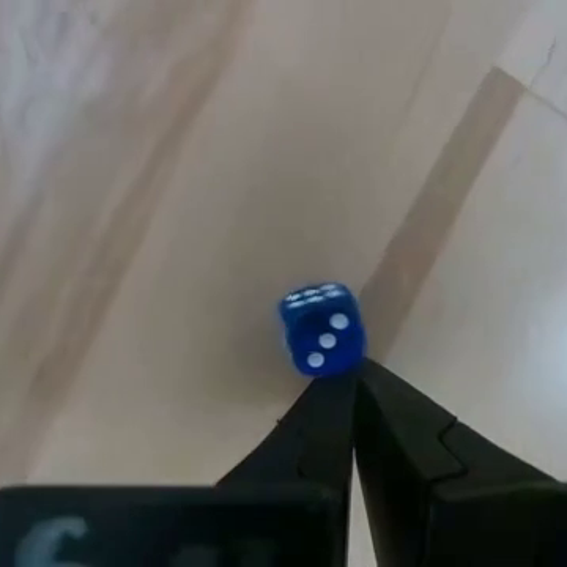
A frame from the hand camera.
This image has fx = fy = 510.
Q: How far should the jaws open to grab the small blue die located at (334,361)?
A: 0.6 in
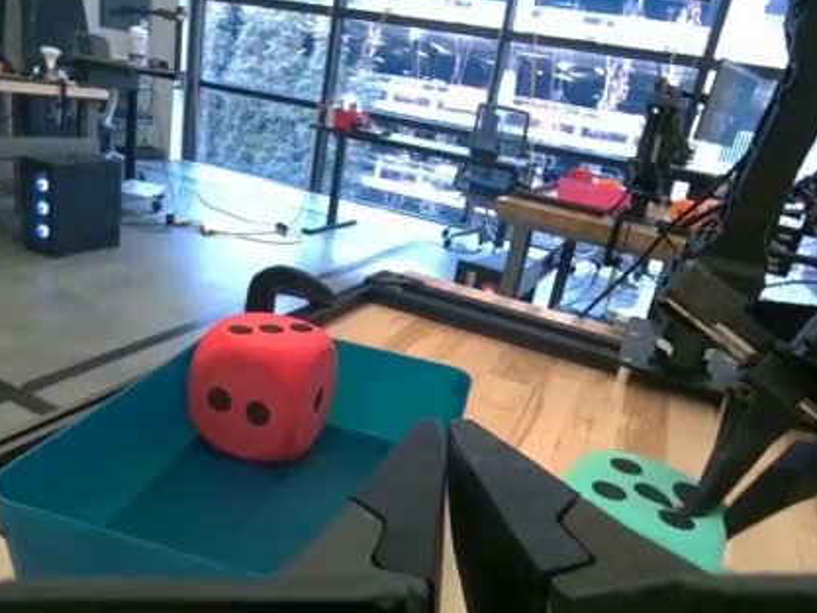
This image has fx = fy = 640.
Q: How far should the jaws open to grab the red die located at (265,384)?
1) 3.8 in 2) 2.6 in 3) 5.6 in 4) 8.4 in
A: 1
